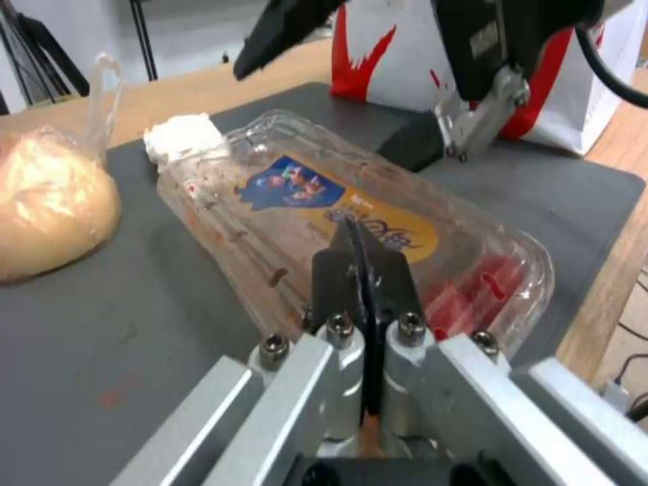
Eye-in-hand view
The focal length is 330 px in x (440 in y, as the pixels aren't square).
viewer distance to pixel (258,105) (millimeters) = 429
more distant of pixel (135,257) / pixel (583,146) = pixel (583,146)
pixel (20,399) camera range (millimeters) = 146
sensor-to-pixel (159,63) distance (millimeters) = 2465
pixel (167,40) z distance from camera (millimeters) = 2465
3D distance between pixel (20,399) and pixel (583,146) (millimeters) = 393
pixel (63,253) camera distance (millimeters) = 198
